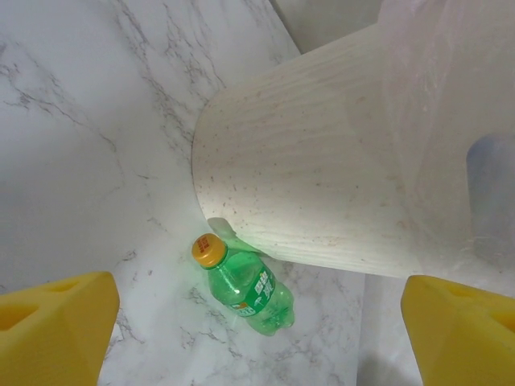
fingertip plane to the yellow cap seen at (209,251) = 16 cm
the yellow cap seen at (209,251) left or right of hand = left
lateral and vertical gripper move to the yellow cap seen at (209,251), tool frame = 5 cm to the left, then 12 cm down
